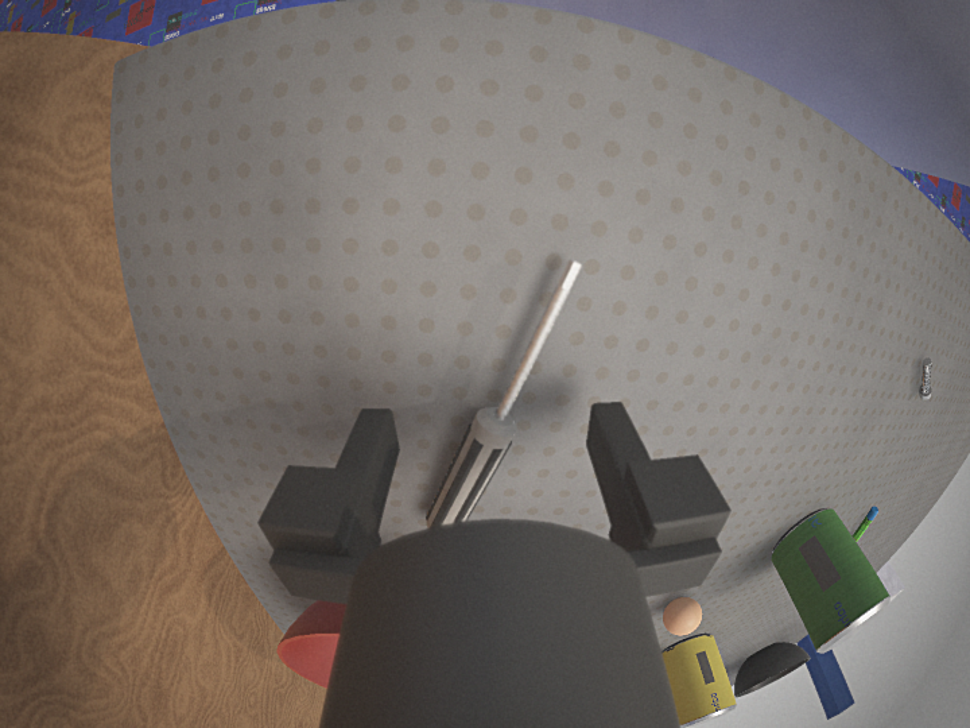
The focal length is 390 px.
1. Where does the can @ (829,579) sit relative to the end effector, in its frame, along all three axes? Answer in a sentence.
Along the gripper's own axes, the can @ (829,579) is offset from the fingertips by 25.7 centimeters right, 14.0 centimeters down and 3.0 centimeters back.
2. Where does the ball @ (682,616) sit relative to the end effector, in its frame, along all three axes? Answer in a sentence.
Along the gripper's own axes, the ball @ (682,616) is offset from the fingertips by 16.1 centimeters right, 21.3 centimeters down and 0.8 centimeters forward.
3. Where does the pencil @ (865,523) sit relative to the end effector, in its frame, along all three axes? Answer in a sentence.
Along the gripper's own axes, the pencil @ (865,523) is offset from the fingertips by 40.9 centimeters right, 18.4 centimeters down and 3.1 centimeters forward.
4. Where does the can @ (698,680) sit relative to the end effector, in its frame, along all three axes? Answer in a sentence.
Along the gripper's own axes, the can @ (698,680) is offset from the fingertips by 23.4 centimeters right, 35.7 centimeters down and 2.1 centimeters back.
